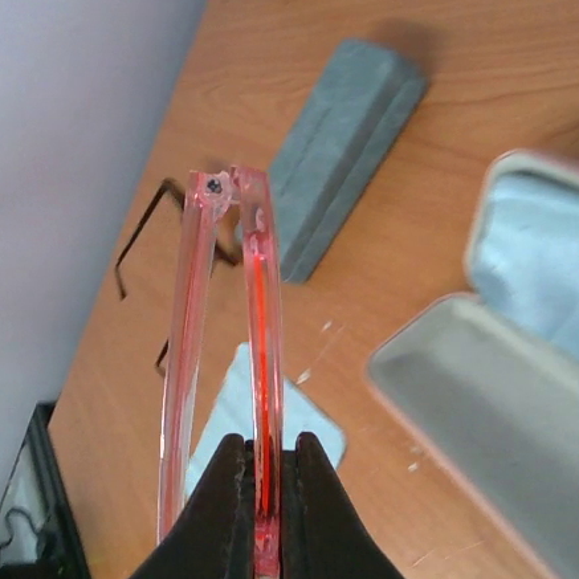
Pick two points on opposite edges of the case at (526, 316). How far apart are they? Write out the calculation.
Actual size ≈ 15.2 cm
Opposite edges: (526, 151), (526, 547)
Apparent size = 547 − 151 = 396 px
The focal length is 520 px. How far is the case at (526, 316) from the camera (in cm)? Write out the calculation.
Depth = focal length × actual size ÷ apparent size = 520 × 15.2 ÷ 396 = 20.0 cm
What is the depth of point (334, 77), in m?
0.34
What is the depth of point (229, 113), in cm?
52.7
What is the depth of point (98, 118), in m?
0.70
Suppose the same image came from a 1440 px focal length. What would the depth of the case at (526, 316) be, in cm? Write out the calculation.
Depth = focal length × actual size ÷ apparent size = 1440 × 15.2 ÷ 396 = 55.3 cm
